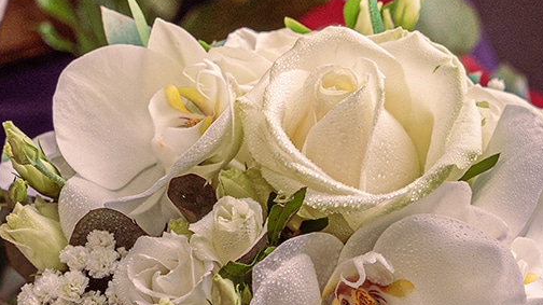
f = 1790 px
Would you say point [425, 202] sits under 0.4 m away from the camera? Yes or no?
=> No
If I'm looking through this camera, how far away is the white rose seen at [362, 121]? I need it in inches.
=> About 22.5 in from the camera.
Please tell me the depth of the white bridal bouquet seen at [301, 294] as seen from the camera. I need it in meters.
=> Looks like 0.564 m.
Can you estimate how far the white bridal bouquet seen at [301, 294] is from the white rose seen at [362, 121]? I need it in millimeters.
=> They're about 59 mm apart.
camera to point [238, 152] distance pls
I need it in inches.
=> Looks like 23.4 in.
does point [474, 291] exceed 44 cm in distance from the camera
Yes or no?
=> Yes
